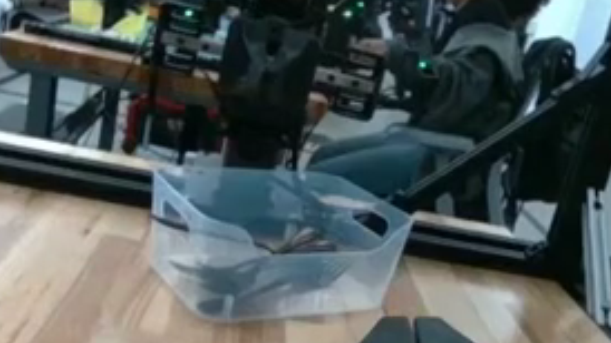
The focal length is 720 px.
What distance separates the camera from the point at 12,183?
2.441ft

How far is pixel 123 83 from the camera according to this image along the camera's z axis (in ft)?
5.803

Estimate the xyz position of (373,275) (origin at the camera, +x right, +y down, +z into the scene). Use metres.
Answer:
(0.058, 0.087, 0.600)

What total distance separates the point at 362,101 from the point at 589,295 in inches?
12.66

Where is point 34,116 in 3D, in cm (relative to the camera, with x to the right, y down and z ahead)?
(-71.0, -14.0, 196.0)

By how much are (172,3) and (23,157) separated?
11.90 inches

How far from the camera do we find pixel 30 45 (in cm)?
174.6

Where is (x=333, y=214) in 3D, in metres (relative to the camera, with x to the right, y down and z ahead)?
(0.027, 0.042, 0.677)

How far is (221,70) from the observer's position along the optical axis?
1.921 ft

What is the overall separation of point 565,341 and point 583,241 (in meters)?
0.169

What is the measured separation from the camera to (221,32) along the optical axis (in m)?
0.602

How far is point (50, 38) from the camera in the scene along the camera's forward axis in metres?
1.841

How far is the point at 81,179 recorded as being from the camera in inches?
29.60

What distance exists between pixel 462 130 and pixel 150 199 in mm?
1288

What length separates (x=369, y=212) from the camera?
2.180ft

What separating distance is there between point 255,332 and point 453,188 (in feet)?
1.027

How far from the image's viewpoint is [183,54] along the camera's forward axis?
60.7 cm
